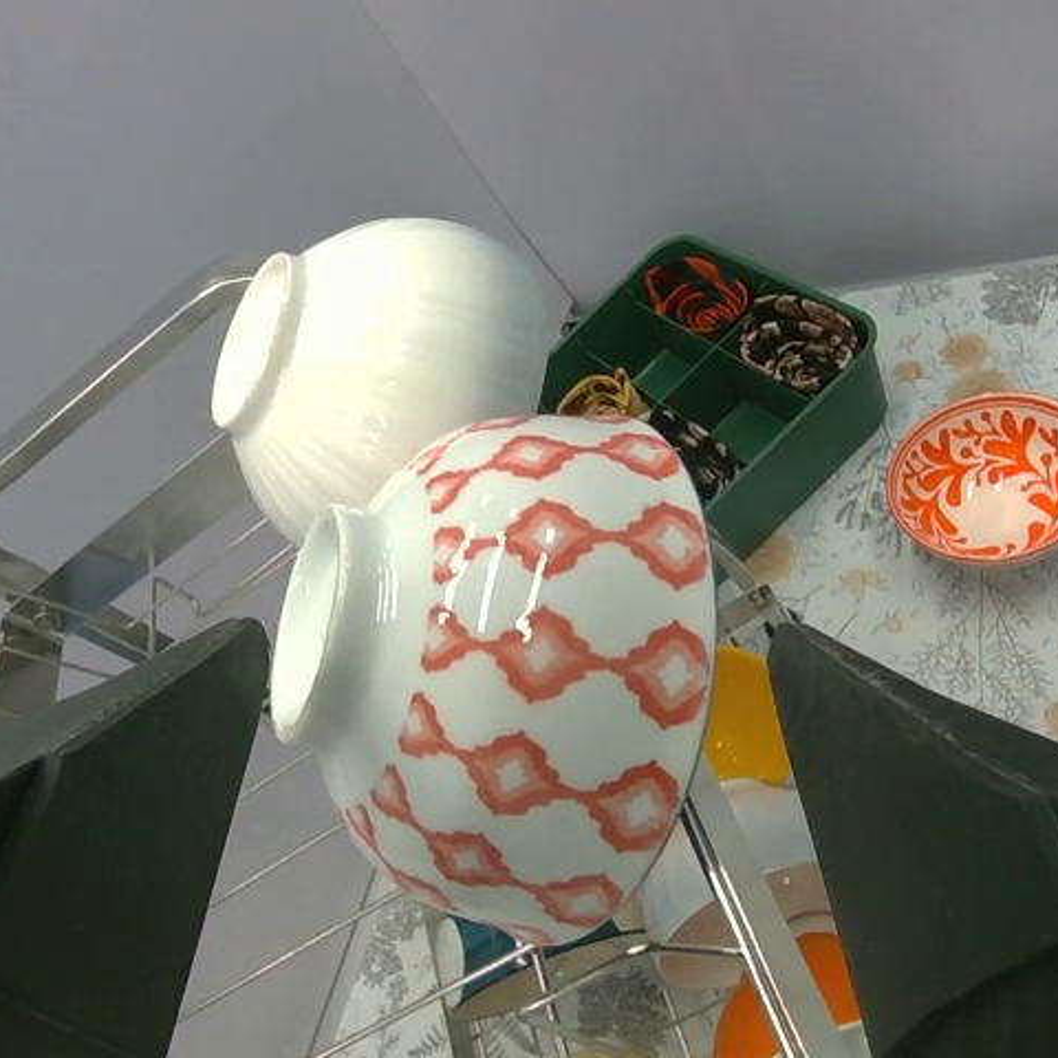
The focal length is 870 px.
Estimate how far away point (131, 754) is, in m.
0.101
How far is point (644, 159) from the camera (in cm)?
69.6
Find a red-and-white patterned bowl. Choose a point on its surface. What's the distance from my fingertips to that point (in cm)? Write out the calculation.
Where the fingertips would meet: at (517, 642), depth ≈ 14.9 cm
Red-and-white patterned bowl: at (999, 474), depth ≈ 53.4 cm
Forward = object depth − fingertip depth = 53.4 − 14.9 = 38.5 cm
Right of the fingertips ≈ 29.7 cm
Down from the fingertips ≈ -5.7 cm
Distance = √(forward² + right² + down²) = √(38.5² + 29.7² + (-5.7)²) = 49.0 cm
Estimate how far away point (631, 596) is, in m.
0.148
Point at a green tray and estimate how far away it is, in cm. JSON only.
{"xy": [794, 439], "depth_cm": 56.1}
